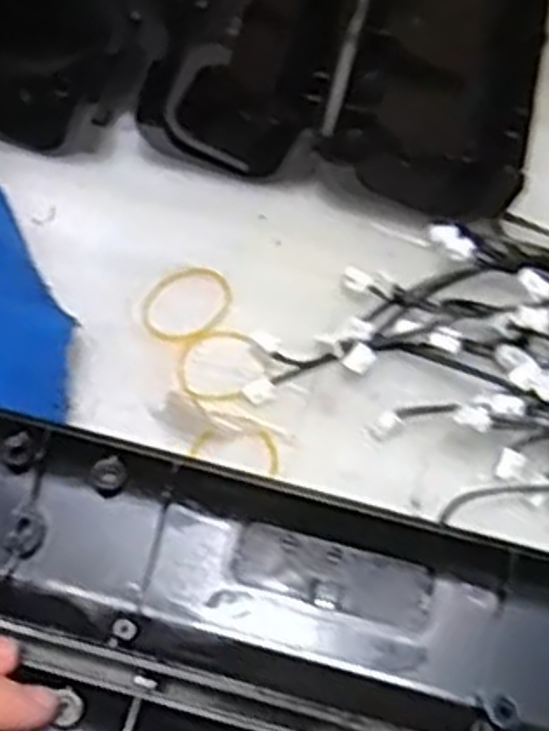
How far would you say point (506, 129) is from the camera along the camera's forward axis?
1.304 ft

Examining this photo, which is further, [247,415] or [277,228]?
[277,228]

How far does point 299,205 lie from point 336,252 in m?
0.024

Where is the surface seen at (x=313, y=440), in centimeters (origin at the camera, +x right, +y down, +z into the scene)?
(1.3, 2.5, 36.7)

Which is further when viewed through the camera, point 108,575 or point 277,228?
point 277,228

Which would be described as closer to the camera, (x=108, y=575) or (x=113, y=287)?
(x=108, y=575)

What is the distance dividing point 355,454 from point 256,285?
0.072m

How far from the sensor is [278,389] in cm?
37.1

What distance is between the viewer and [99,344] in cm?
37.7

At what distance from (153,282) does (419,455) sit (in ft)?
0.364

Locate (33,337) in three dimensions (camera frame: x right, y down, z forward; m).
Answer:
(-0.080, -0.009, 0.363)

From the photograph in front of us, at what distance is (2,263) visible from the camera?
0.373 meters

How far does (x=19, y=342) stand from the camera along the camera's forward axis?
0.363 metres

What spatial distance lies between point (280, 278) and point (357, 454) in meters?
0.072

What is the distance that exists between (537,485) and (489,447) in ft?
0.066

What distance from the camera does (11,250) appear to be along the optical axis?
0.373 m

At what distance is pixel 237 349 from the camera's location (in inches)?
15.03

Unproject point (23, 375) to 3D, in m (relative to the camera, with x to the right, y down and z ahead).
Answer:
(-0.083, 0.003, 0.358)

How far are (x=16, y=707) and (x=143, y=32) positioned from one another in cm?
23.1

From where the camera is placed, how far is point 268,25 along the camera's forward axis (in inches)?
17.11

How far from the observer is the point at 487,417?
35.0 centimetres
